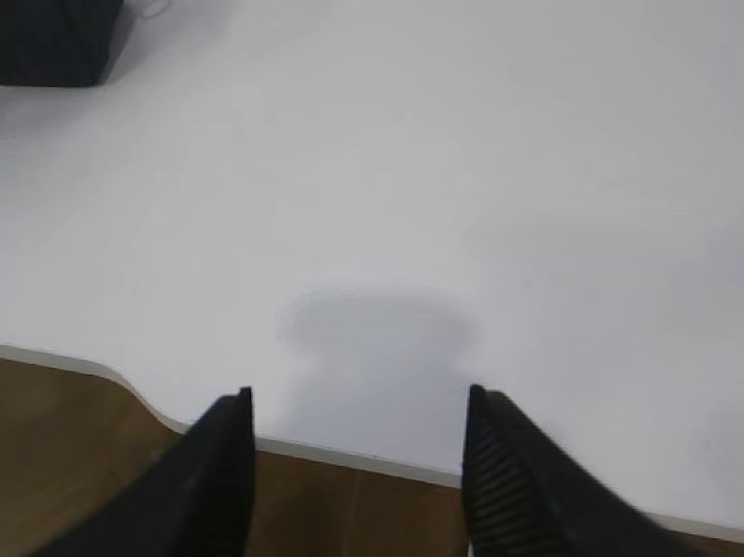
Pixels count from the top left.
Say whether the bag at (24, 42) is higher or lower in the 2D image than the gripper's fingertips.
higher

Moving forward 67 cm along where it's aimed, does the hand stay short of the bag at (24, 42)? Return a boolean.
false

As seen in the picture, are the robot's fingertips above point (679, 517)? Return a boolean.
true

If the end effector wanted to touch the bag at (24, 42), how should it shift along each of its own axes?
21.8 cm left; 4.5 cm up; 38.9 cm forward

